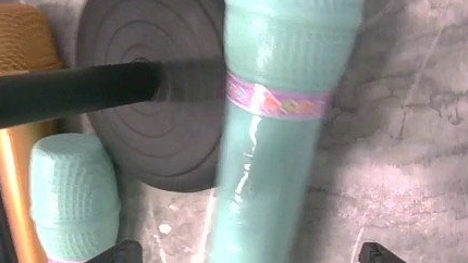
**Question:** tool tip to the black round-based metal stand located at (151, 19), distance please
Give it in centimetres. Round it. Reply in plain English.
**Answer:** Straight-line range from the fingertips to the black round-based metal stand located at (151, 19): 11 cm.

